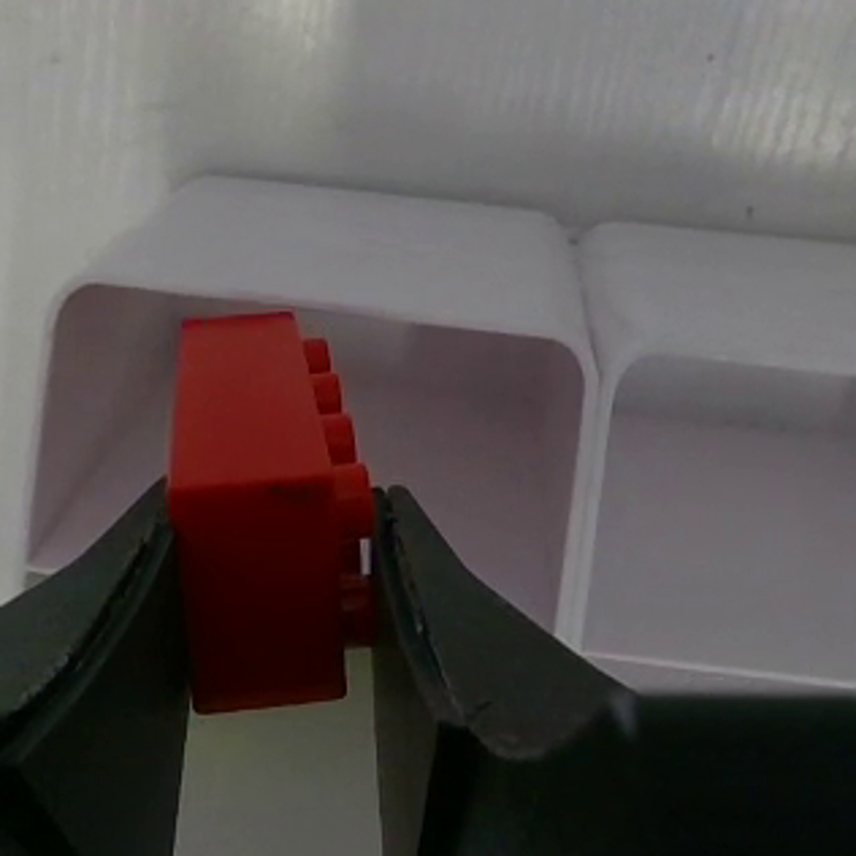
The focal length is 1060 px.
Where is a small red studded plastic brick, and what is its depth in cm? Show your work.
Position in the image: (253, 605)
Endpoints: (172, 519), (371, 499)
Size in pixels = √((371 - 172)² + (519 - 499)²) = 200 px
Physical size ≈ 2.4 cm
Distance from the camera = focal length × physical size / size in pixels = 1060 × 2.4 / 200 = 12.7 cm
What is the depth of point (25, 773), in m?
0.06
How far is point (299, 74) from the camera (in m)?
0.23
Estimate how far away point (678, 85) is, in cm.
22.3
